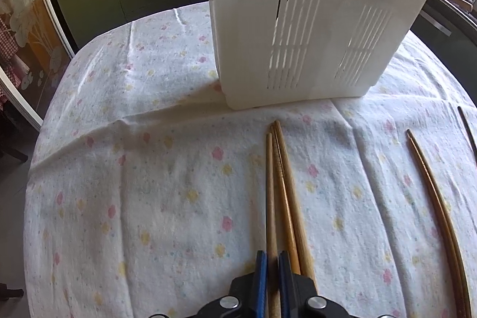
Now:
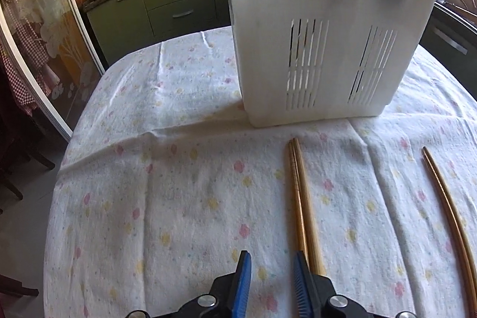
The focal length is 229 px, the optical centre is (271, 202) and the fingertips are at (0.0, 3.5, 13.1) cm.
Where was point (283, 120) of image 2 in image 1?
[263, 102]
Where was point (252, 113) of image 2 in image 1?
[229, 94]
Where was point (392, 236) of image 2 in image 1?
[379, 222]
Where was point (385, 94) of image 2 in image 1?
[371, 75]
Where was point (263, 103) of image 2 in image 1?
[242, 84]
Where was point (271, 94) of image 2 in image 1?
[251, 74]
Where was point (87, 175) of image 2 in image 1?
[58, 172]
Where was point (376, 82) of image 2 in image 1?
[364, 63]
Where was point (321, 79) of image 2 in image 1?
[306, 59]
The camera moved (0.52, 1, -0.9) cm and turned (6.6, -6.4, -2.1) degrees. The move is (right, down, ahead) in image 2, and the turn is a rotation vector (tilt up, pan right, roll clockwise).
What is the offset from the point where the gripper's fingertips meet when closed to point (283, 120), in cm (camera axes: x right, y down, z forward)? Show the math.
In image 1: (263, 102)
Lens distortion: too large to triangulate
Depth ≈ 18.0 cm
Right of the camera ≈ 1.0 cm
Down from the camera ≈ -6.8 cm
Offset = (right, down, depth) − fingertips = (1.0, -6.8, 18.0) − (0.0, 3.5, 13.1) = (1.0, -10.3, 4.9) cm
If I closed now, would that point be between the fingertips? no
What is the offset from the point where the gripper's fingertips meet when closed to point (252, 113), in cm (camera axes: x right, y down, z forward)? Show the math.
In image 1: (229, 94)
Lens distortion: too large to triangulate
Depth ≈ 16.8 cm
Right of the camera ≈ -1.5 cm
Down from the camera ≈ -7.0 cm
Offset = (right, down, depth) − fingertips = (-1.5, -7.0, 16.8) − (0.0, 3.5, 13.1) = (-1.5, -10.5, 3.7) cm
If I closed now, would that point be between the fingertips? no
